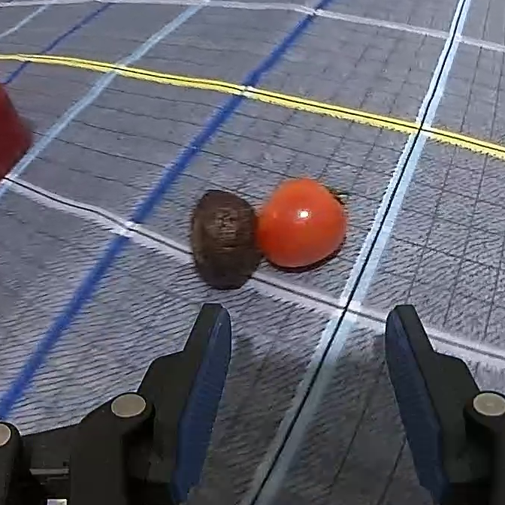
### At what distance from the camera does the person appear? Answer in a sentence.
I can't see the person here.

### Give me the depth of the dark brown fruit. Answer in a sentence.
From where the picture was taken, the dark brown fruit is about 159 mm away.

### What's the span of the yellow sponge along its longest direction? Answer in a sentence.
I can't spot any yellow sponge.

